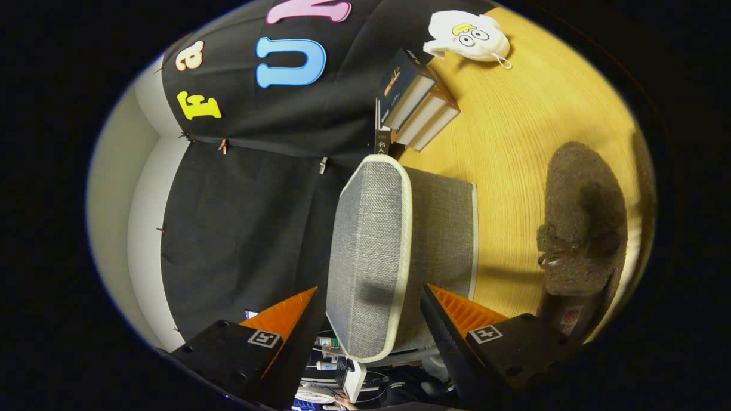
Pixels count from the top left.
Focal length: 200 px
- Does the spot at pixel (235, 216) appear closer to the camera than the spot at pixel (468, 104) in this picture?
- No
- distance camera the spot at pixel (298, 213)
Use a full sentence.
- The spot at pixel (298, 213) appears at a camera distance of 1103 mm.
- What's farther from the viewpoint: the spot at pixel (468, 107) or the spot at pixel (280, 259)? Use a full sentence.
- Comparing the spot at pixel (468, 107) with the spot at pixel (280, 259), the object at greater depth is the spot at pixel (280, 259).
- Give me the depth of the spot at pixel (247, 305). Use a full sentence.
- The z-distance from the camera to the spot at pixel (247, 305) is 888 mm.
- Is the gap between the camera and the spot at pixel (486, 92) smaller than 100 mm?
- No
